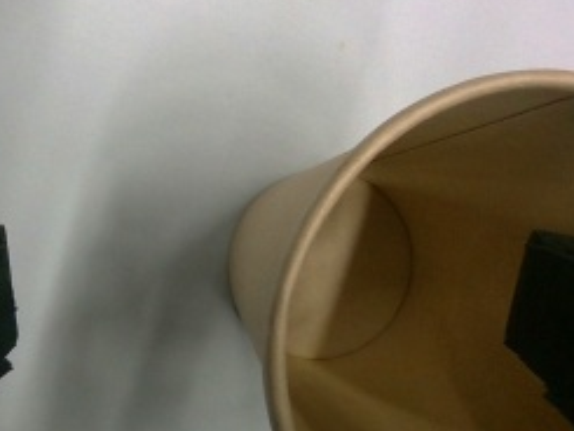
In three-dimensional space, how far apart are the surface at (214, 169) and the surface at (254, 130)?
16 mm
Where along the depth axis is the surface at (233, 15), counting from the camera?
137 mm
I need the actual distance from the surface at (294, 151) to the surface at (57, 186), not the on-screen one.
65 mm
